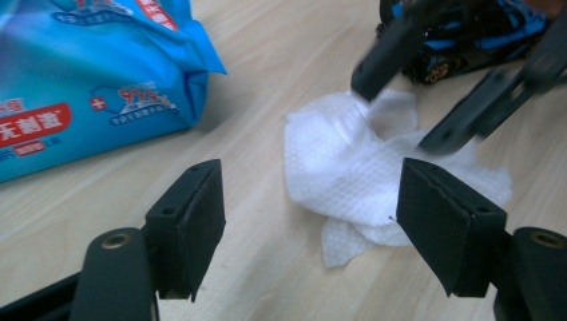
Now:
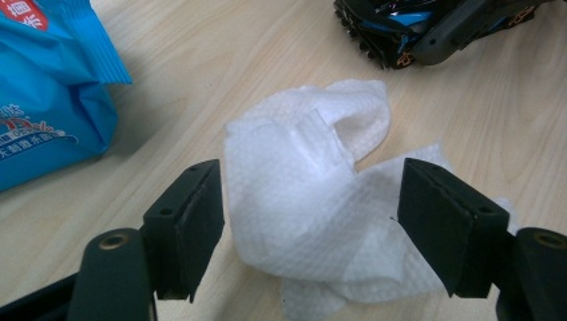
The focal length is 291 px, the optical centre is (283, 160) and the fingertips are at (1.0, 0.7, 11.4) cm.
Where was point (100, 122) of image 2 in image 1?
[198, 102]
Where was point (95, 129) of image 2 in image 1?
[193, 106]
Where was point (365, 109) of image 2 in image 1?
[398, 111]
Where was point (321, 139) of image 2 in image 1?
[358, 128]
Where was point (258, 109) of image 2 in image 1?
[312, 105]
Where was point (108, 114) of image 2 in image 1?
[203, 96]
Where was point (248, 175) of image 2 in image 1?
[300, 150]
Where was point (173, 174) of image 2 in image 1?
[242, 149]
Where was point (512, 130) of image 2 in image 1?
[522, 141]
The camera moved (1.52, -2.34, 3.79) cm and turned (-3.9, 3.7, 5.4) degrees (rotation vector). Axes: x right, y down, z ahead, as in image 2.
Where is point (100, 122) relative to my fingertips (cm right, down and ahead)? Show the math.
Same point in image 1: (198, 102)
Lens distortion: small
Corrected for the turn = (198, 102) rotated by (3.9, -3.7, -5.4) degrees = (169, 89)
Shift in x = 169 − 100 = 69 px
Pixels from centre = 169 − 283 = -114 px
Depth = (focal length × move right − pixels from centre × move ahead) ÷ shift = (291 × 1.52 − (-114) × 3.79) ÷ 69 = (442.32 − (-432.06)) ÷ 69 = 874.38 ÷ 69 = 12.7 cm
Right of the camera = (x − centre x) × depth ÷ focal length = (100 − 283) × 12.7 ÷ 291 = -8.0 cm
Down from the camera = (y − centre y) × depth ÷ focal length = (122 − 160) × 12.7 ÷ 291 = -1.7 cm
From the fingertips = (right, down, depth) − fingertips = (-8.0, -1.7, 12.7) − (1.0, 0.7, 11.4) = (-9.0, -2.4, 1.3) cm
Between the fingers? no
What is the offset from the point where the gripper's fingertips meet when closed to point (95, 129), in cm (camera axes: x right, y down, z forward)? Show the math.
Same point in image 1: (193, 106)
Lens distortion: small
Corrected for the turn = (193, 106) rotated by (3.9, -3.7, -5.4) degrees = (165, 94)
Shift in x = 165 − 95 = 70 px
Pixels from centre = 165 − 283 = -118 px
Depth = (focal length × move right − pixels from centre × move ahead) ÷ shift = (291 × 1.52 − (-118) × 3.79) ÷ 70 = (442.32 − (-447.22)) ÷ 70 = 889.54 ÷ 70 = 12.7 cm
Right of the camera = (x − centre x) × depth ÷ focal length = (95 − 283) × 12.7 ÷ 291 = -8.2 cm
Down from the camera = (y − centre y) × depth ÷ focal length = (129 − 160) × 12.7 ÷ 291 = -1.4 cm
From the fingertips = (right, down, depth) − fingertips = (-8.2, -1.4, 12.7) − (1.0, 0.7, 11.4) = (-9.2, -2.1, 1.3) cm
Between the fingers? no
